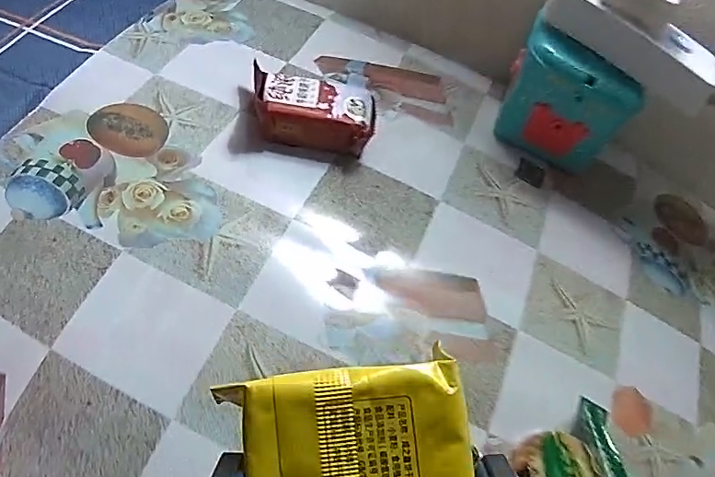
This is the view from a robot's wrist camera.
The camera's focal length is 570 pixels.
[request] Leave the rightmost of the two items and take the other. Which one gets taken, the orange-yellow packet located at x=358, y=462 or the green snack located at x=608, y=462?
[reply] the orange-yellow packet
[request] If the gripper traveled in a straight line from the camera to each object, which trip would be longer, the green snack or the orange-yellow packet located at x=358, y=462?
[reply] the green snack
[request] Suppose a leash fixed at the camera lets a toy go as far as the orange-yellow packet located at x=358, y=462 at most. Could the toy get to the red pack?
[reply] no
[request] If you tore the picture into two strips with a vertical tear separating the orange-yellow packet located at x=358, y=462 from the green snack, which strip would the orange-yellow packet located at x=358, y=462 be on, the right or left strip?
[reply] left
